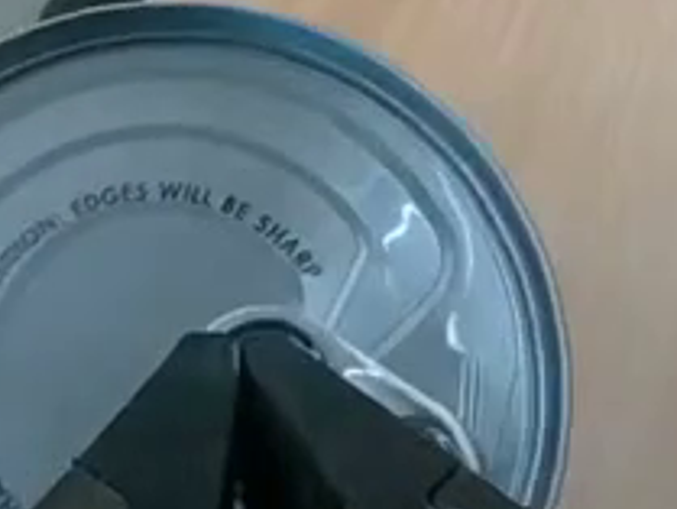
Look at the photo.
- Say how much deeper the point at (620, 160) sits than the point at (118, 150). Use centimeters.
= 3.8
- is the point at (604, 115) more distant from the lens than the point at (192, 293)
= Yes
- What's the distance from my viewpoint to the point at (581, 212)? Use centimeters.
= 15.4
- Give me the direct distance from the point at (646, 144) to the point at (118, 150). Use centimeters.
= 7.9
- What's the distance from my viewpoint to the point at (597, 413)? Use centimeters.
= 14.5
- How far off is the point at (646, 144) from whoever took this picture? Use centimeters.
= 15.9
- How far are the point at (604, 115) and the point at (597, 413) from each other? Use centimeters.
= 4.4
